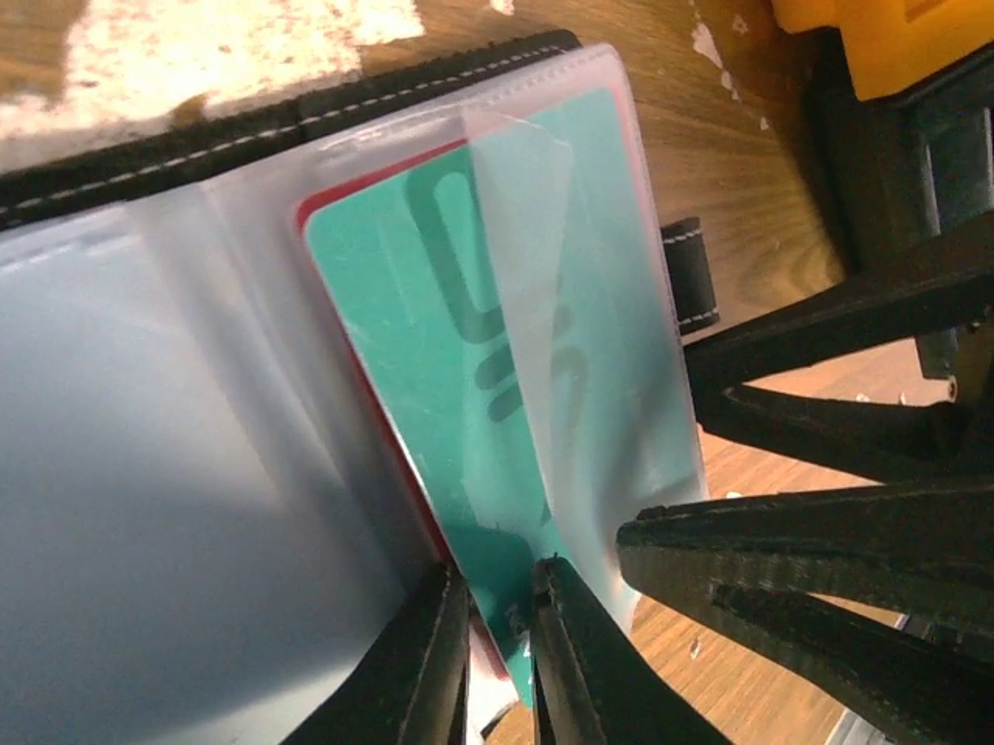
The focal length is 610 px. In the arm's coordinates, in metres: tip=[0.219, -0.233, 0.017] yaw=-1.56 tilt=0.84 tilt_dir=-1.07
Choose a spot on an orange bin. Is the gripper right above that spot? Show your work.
Orange bin: pixel (898, 42)
Going straight down, the gripper lands at: (499, 597)
Offset right in the picture ≈ 0.097 m
Offset up in the picture ≈ 0.103 m
Picture right, in the arm's axes = (cos(yaw), sin(yaw)) = (cos(-1.56), sin(-1.56)) = (0.011, -1.000)
Picture up, in the arm's axes = (-sin(yaw), cos(yaw)) = (1.000, 0.011)
Move = offset right * picture right + offset up * picture up = 0.097 * (0.011, -1.000) + 0.103 * (1.000, 0.011) = (0.104, -0.096) m
Target = tip + move = (0.219, -0.233) + (0.104, -0.096) = (0.323, -0.329) m
Length of the move = sqrt(0.104^2 + (-0.096)^2) = 0.142 m
Lined up (within 0.02 m)? 0.142 >= 0.02, so no
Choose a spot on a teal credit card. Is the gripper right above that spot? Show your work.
Teal credit card: pixel (398, 249)
Going straight down, the gripper lands at: (499, 597)
Offset right in the picture ≈ -0.021 m
Offset up in the picture ≈ 0.051 m
Picture right, in the arm's axes = (cos(yaw), sin(yaw)) = (cos(-1.56), sin(-1.56)) = (0.011, -1.000)
Picture up, in the arm's axes = (-sin(yaw), cos(yaw)) = (1.000, 0.011)
Move = offset right * picture right + offset up * picture up = -0.021 * (0.011, -1.000) + 0.051 * (1.000, 0.011) = (0.051, 0.022) m
Target = tip + move = (0.219, -0.233) + (0.051, 0.022) = (0.270, -0.211) m
Length of the move = sqrt(0.051^2 + 0.022^2) = 0.056 m
Lined up (within 0.02 m)? 0.056 >= 0.02, so no
